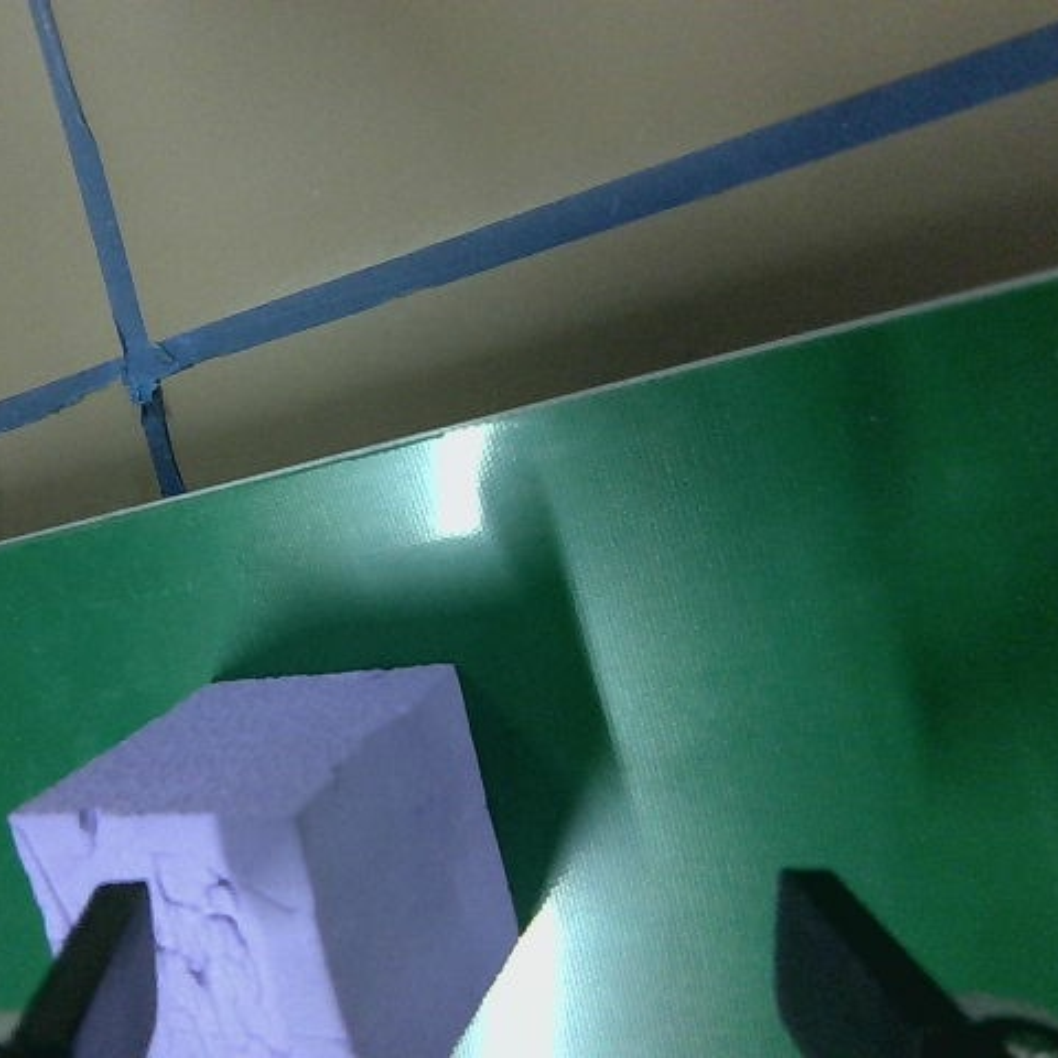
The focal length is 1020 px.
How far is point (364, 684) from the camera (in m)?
0.20
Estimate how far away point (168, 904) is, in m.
0.16
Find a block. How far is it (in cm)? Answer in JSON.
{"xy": [300, 816], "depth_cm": 15.0}
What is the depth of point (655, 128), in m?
0.23
